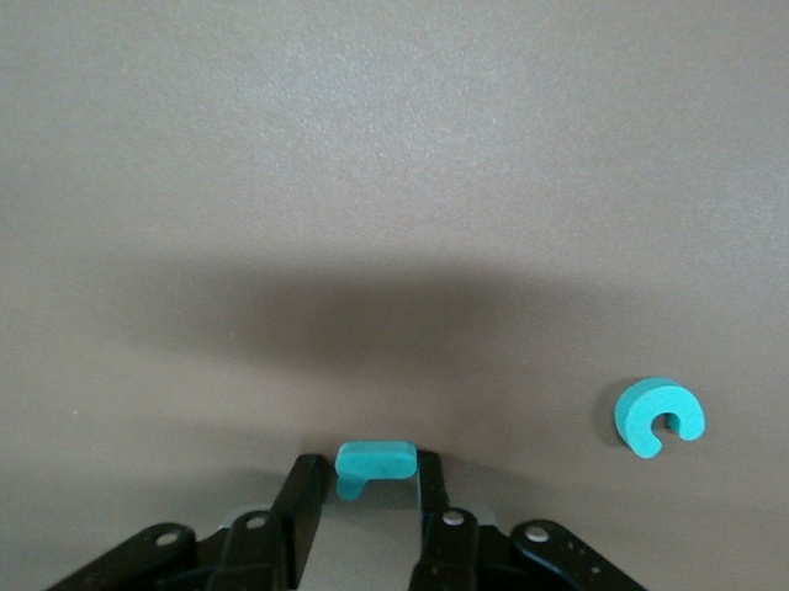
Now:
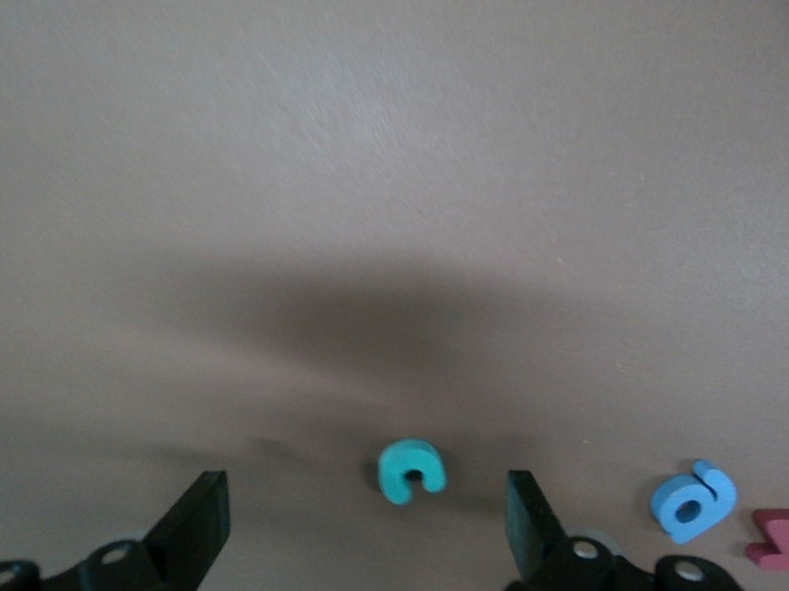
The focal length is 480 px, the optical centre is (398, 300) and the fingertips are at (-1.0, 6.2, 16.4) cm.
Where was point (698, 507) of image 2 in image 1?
out of view
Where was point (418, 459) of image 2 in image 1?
[671, 399]
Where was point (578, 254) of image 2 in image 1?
out of view
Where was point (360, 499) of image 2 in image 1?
[603, 455]
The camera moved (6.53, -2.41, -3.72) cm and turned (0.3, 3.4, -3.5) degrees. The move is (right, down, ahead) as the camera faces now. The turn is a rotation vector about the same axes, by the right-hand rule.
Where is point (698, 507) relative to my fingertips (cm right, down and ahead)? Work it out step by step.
Same point in image 1: out of view, so can't triangulate
Depth by eye ≈ 19.3 cm
Right of the camera ≈ 12.2 cm
Down from the camera ≈ 8.5 cm
From the fingertips = (right, down, depth) - fingertips = (12.2, 8.5, 19.3) - (-1.0, 6.2, 16.4) = (13.2, 2.3, 2.9) cm
Between the fingers? no
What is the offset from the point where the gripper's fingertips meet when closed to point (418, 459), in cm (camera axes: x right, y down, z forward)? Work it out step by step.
Same point in image 1: (671, 399)
Lens distortion: small
With the camera's turn undone = (671, 399) rotated by (-0.3, -3.4, 3.5) degrees = (628, 414)
Shift in x = 628 - 418 = 210 px
Pixels from centre = 628 - 398 = 230 px
Depth = (focal length * move right - pixels from centre * move ahead) / shift = (480 * 6.53 - 230 * (-3.72)) / 210 = (3134.4 - (-855.6)) / 210 = 3990 / 210 = 19.0 cm
Right of the camera = (x - centre x) * depth / focal length = (418 - 398) * 19.0 / 480 = 0.8 cm
Down from the camera = (y - centre y) * depth / focal length = (459 - 300) * 19.0 / 480 = 6.3 cm
From the fingertips = (right, down, depth) - fingertips = (0.8, 6.3, 19.0) - (-1.0, 6.2, 16.4) = (1.8, 0.1, 2.6) cm
Between the fingers? no
